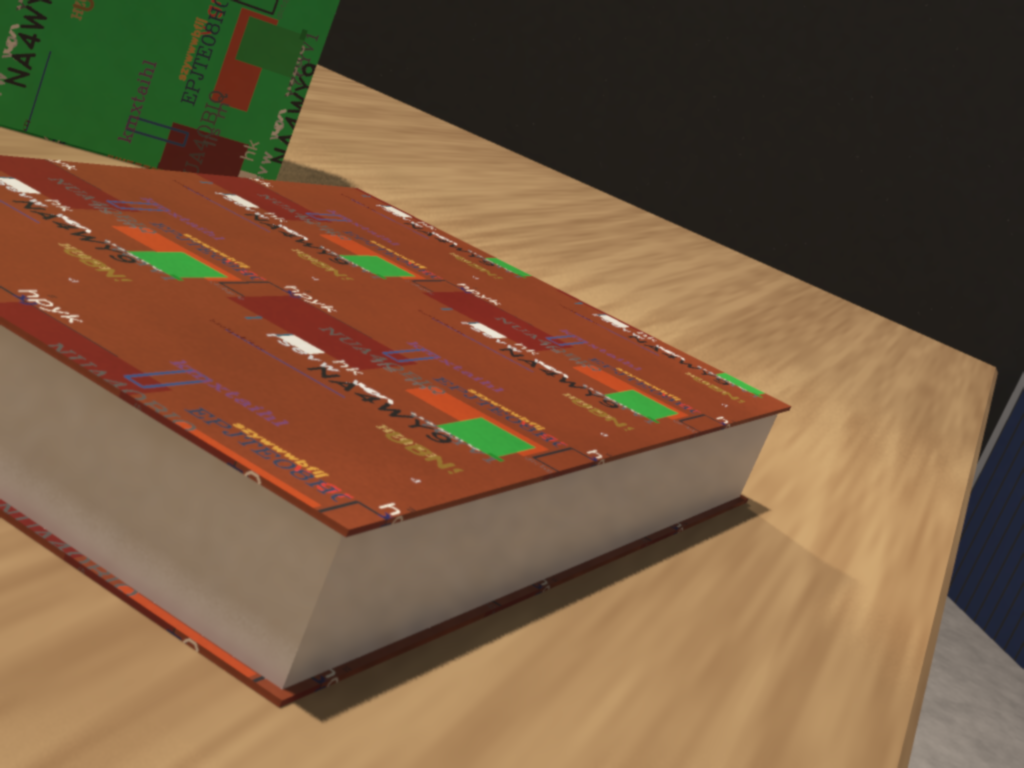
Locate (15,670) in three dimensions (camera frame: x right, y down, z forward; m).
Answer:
(-0.052, 0.030, 0.161)

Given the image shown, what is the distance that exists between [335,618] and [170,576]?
0.021 meters

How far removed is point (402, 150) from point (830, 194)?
0.716 ft

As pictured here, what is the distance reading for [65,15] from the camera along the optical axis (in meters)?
0.386

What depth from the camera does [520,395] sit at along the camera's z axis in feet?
0.816

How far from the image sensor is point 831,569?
30.8 centimetres

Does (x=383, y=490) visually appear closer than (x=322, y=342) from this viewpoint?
Yes

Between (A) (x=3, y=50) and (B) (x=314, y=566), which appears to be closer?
(B) (x=314, y=566)

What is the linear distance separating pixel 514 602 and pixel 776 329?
355 millimetres

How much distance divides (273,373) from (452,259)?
0.126m

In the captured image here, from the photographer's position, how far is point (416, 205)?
51.8 centimetres

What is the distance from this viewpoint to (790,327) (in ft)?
1.913

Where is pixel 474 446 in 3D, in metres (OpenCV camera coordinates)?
(-0.005, 0.009, 0.214)

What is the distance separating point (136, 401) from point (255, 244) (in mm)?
99

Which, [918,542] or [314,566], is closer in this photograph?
[314,566]

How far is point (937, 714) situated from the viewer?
2.988m

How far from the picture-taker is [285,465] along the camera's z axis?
7.07 inches

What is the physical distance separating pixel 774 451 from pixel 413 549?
209 millimetres

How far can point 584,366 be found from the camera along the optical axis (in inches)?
11.24

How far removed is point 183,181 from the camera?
301 millimetres

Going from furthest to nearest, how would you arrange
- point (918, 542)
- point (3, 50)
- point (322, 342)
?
1. point (3, 50)
2. point (918, 542)
3. point (322, 342)

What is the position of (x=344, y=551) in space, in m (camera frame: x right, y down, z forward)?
(-0.019, 0.019, 0.174)

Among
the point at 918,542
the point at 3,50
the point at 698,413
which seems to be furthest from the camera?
the point at 3,50
